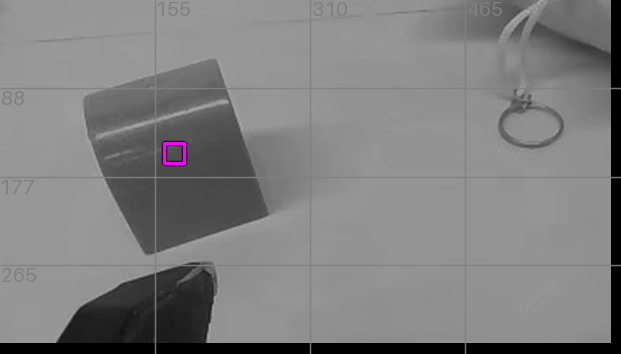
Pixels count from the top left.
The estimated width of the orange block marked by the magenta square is 3 centimetres.
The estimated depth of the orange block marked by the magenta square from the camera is 15 centimetres.
